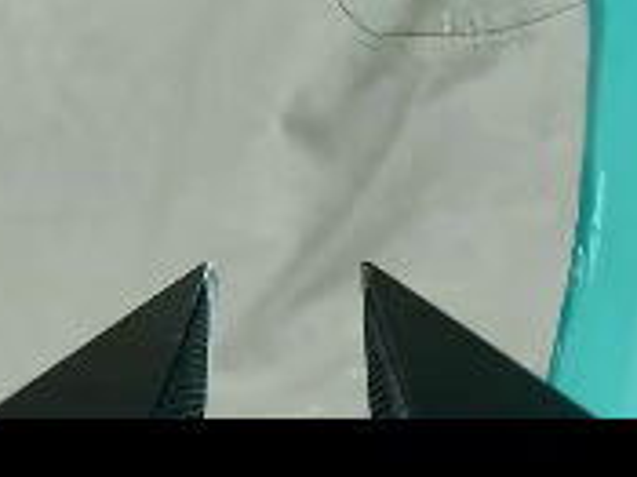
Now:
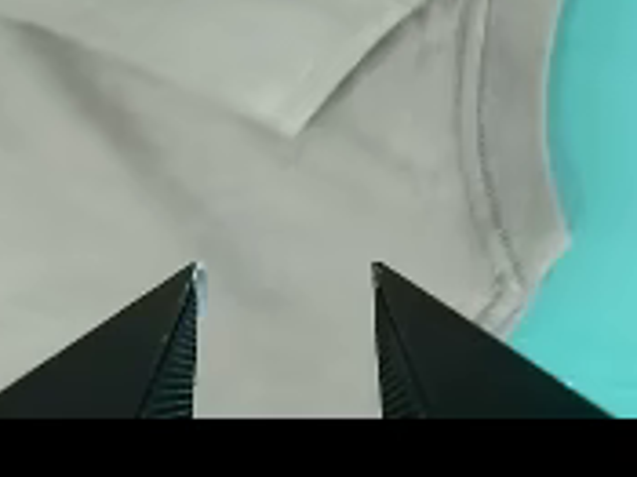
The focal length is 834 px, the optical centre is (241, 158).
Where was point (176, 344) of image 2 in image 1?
on the gripper
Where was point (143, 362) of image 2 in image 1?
on the gripper
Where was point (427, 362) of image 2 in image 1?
on the gripper
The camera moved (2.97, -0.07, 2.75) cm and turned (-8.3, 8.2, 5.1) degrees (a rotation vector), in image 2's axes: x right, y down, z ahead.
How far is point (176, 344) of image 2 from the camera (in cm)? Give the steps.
Match in image 1: it moves with the camera, so can't triangulate
Depth: about 13.9 cm
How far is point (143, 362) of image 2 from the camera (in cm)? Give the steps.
Match in image 1: it moves with the camera, so can't triangulate
Depth: about 12.2 cm
